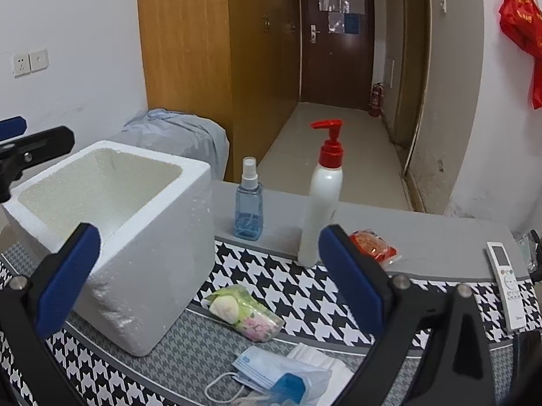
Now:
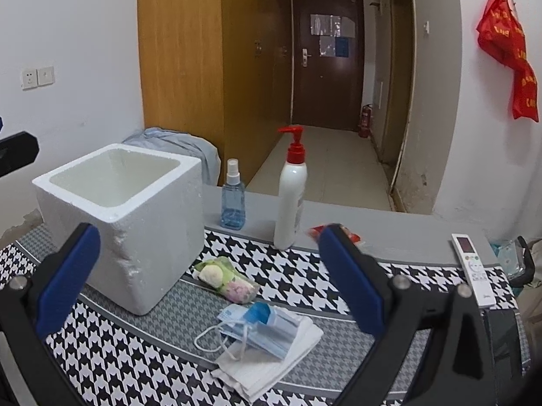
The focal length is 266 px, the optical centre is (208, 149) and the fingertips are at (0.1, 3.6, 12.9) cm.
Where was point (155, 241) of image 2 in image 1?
[152, 280]
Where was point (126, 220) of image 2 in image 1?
[106, 270]
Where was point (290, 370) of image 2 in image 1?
out of view
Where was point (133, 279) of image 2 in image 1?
[125, 329]
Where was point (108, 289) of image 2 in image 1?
[100, 324]
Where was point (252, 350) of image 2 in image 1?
[273, 404]
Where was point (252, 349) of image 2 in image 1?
[273, 403]
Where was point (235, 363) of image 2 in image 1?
out of view
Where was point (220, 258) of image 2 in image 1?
[235, 285]
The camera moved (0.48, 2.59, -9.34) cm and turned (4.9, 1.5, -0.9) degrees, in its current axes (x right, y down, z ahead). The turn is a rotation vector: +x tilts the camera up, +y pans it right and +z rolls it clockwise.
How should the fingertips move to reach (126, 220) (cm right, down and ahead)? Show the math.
Match in image 1: (106, 270)
Lens distortion: too large to triangulate
Depth ≈ 24.2 cm
Right of the camera ≈ -8.0 cm
Down from the camera ≈ 6.9 cm
Offset = (right, down, depth) − fingertips = (-8.0, 6.9, 24.2) − (0.1, 3.6, 12.9) = (-8.1, 3.3, 11.3) cm
Between the fingers? no
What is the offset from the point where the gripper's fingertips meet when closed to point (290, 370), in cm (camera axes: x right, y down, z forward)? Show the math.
Match in image 1: out of view, so can't triangulate
Depth ≈ 20.2 cm
Right of the camera ≈ 8.8 cm
Down from the camera ≈ 23.9 cm
Offset = (right, down, depth) − fingertips = (8.8, 23.9, 20.2) − (0.1, 3.6, 12.9) = (8.7, 20.3, 7.3) cm
Between the fingers? no
